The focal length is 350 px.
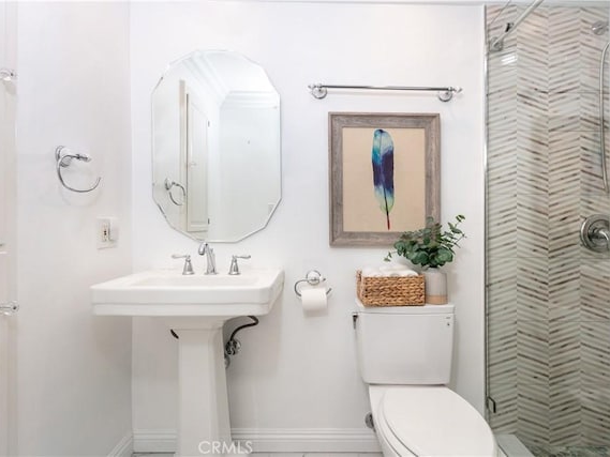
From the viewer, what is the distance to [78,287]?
4.23 ft

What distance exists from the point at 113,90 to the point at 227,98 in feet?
1.50

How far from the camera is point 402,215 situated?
1.54 m

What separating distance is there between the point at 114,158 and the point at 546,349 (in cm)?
187

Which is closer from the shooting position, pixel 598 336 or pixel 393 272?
pixel 598 336

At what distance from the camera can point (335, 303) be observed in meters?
1.57

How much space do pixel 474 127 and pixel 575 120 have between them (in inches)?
17.1

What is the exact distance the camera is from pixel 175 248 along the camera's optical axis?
1.60m

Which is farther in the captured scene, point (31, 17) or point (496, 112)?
point (496, 112)

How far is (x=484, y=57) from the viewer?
5.08ft

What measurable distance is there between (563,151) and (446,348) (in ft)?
2.76

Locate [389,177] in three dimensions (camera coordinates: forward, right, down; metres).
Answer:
(1.53, 0.38, -0.23)

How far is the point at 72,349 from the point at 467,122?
180 centimetres

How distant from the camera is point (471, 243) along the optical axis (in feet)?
5.08

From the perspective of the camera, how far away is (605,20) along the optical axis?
0.95 metres

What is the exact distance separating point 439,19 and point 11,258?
183 centimetres

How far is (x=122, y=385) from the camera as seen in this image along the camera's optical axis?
1.54m

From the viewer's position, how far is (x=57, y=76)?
1185 mm

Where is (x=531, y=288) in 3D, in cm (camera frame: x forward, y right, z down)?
(135, 89, 24)

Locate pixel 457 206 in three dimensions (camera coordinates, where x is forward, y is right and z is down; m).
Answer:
(1.55, 0.69, -0.10)

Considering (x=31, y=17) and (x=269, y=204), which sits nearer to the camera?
(x=31, y=17)
